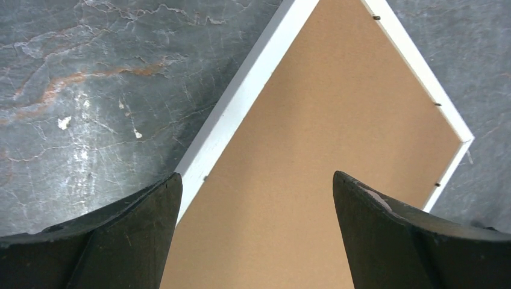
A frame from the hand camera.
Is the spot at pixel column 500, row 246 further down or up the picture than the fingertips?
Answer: down
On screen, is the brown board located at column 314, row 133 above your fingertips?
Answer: yes
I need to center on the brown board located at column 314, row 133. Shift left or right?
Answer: right
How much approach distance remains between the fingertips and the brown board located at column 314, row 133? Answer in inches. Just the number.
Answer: 3.6
